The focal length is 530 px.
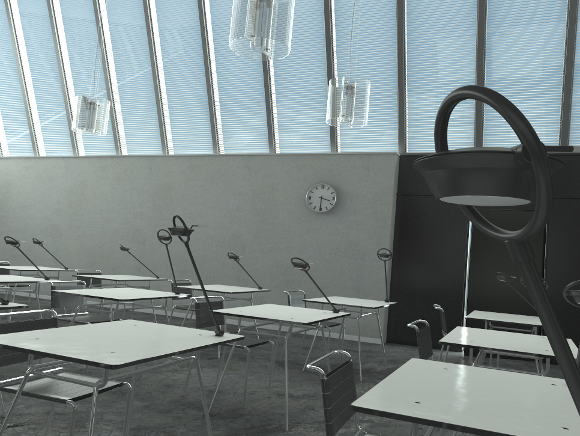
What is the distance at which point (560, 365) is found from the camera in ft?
1.46

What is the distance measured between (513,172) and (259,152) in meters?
7.85

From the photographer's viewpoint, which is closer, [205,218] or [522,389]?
[522,389]

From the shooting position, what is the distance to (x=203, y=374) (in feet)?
14.8

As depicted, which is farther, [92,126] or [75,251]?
[75,251]

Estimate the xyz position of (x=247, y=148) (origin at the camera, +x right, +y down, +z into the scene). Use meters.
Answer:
(-0.66, -1.07, 8.27)

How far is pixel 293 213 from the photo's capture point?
759 cm

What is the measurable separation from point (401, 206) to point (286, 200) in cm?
163

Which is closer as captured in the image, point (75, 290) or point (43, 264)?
point (75, 290)

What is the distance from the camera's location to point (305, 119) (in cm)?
777

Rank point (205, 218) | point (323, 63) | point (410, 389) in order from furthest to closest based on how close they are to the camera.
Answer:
point (205, 218), point (323, 63), point (410, 389)

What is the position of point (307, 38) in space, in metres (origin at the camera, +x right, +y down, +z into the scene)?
(0.25, -2.53, 7.50)

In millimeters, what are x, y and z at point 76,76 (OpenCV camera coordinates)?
(-3709, -2463, 9294)

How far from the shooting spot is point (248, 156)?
801cm

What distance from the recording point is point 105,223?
29.4ft

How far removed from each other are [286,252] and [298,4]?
3.48m

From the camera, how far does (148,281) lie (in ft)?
27.8

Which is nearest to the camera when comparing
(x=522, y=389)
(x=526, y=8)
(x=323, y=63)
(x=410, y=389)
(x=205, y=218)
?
(x=410, y=389)

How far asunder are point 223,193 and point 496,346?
19.0ft

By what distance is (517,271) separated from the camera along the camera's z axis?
6490 millimetres

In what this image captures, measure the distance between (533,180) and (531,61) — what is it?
6.84 meters

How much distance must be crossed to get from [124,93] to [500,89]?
5.91 m

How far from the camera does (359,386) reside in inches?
178
